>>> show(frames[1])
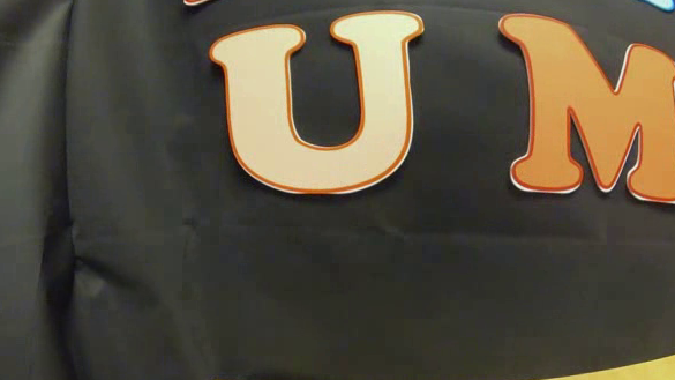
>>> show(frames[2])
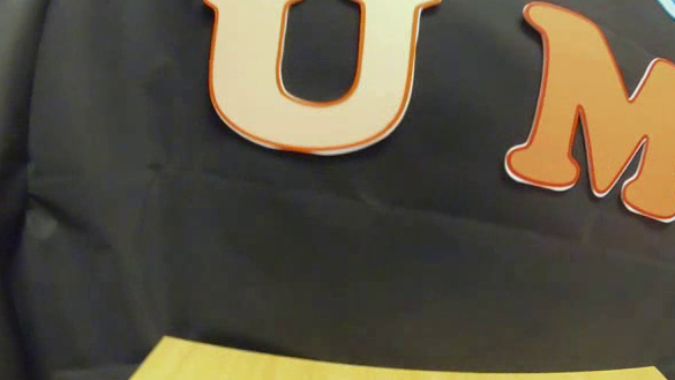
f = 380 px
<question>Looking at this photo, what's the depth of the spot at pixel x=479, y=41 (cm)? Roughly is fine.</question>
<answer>42</answer>
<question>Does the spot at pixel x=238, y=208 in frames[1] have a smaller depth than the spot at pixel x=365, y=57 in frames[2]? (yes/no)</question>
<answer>no</answer>
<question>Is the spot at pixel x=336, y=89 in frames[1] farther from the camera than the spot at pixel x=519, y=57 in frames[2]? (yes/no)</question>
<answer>yes</answer>
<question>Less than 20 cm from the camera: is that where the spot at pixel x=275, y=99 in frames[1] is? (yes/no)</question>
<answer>no</answer>
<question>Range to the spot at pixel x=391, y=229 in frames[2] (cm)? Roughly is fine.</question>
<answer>47</answer>
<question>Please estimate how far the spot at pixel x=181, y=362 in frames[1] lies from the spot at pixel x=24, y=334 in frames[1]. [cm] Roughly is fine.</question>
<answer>30</answer>
